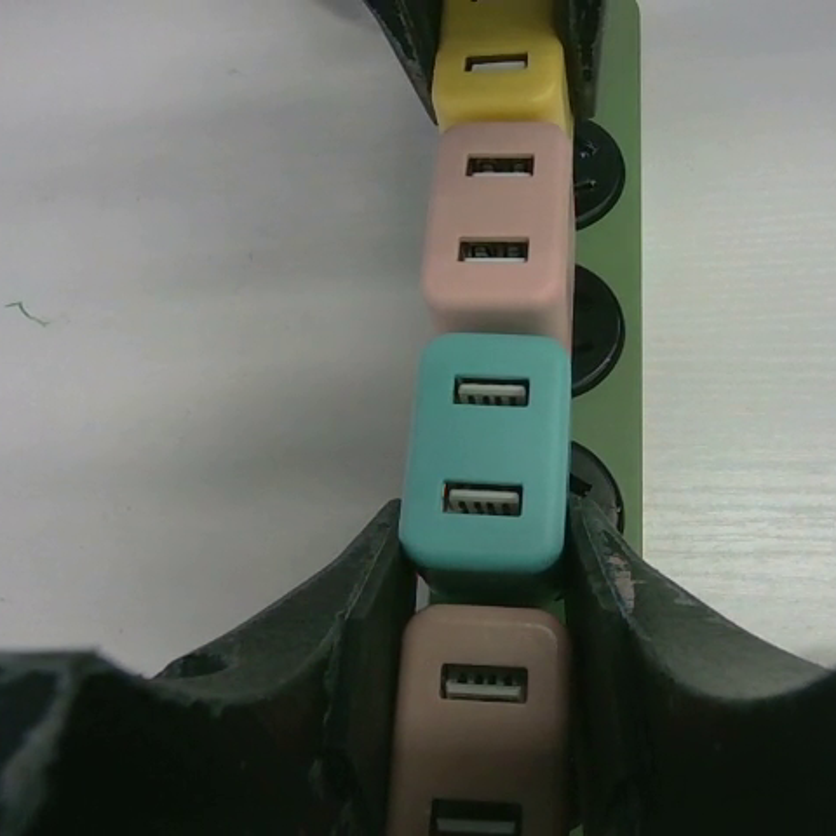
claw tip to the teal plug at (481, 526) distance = 35 millimetres
